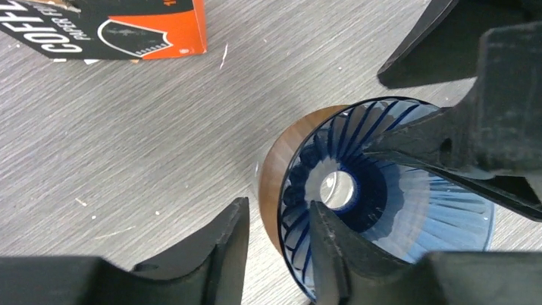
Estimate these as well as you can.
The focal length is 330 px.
The picture puts the dripper at (410,231) at a depth of 17.0 centimetres.
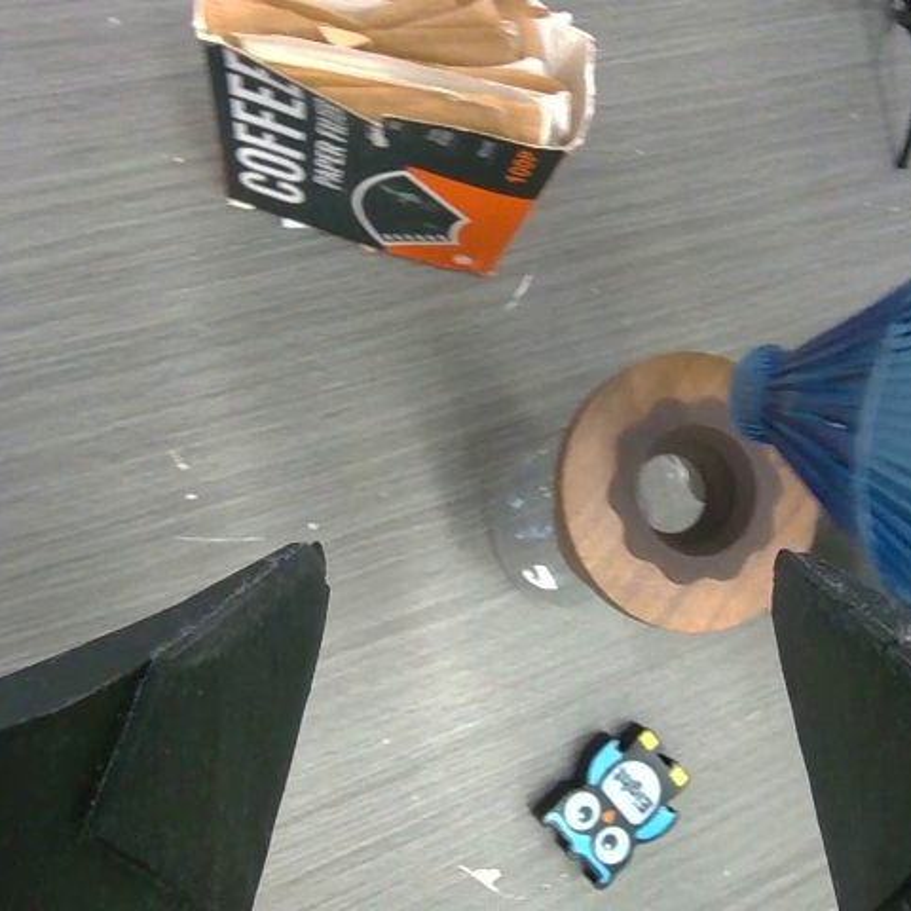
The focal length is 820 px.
The picture puts the collar at a depth of 31.6 centimetres.
